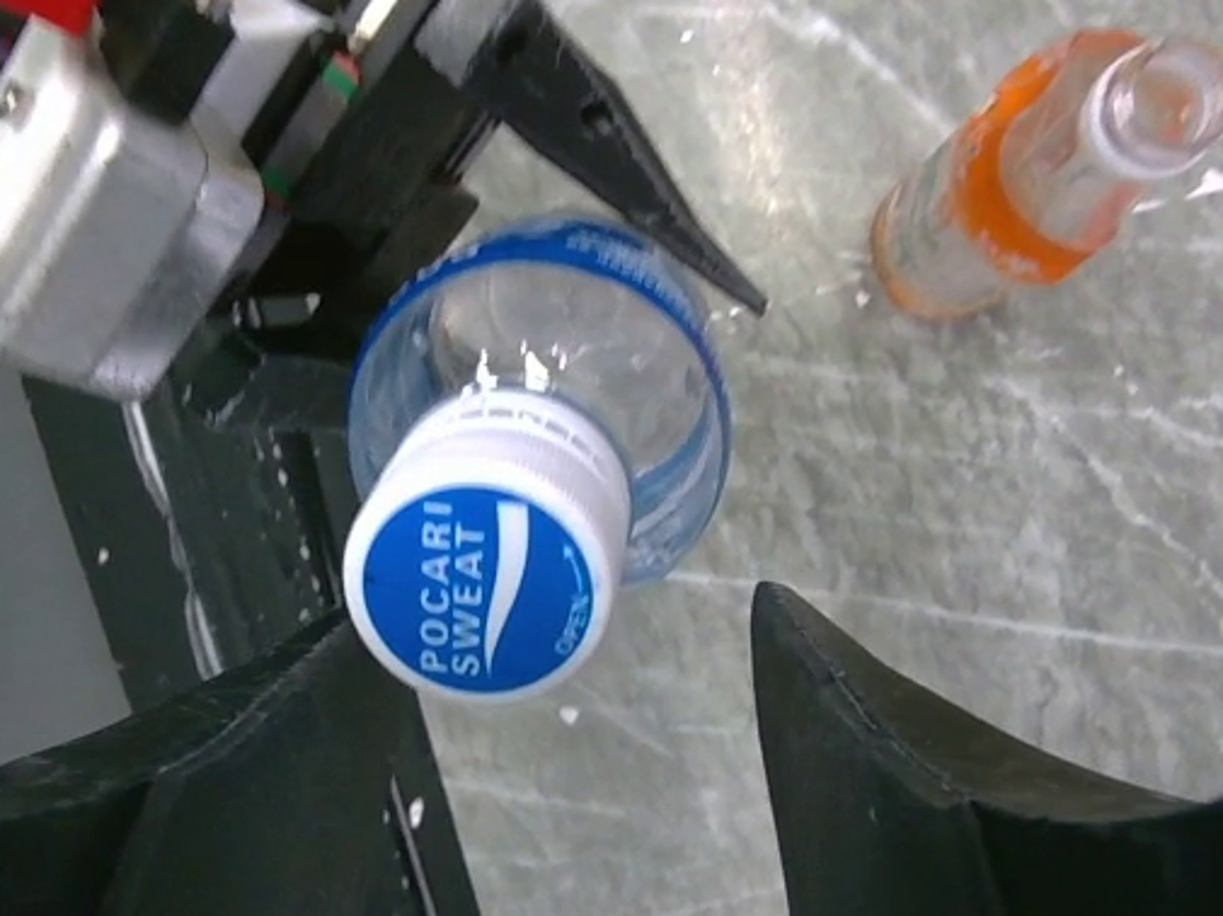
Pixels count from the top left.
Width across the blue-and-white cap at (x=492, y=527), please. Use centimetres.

roughly 2.8 cm

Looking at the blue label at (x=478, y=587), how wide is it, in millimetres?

roughly 24 mm

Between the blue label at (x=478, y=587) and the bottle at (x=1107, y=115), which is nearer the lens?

the blue label

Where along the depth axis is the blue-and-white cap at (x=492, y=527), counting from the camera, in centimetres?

roughly 9.8 cm

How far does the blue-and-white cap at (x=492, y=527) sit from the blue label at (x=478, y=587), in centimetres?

roughly 0.7 cm

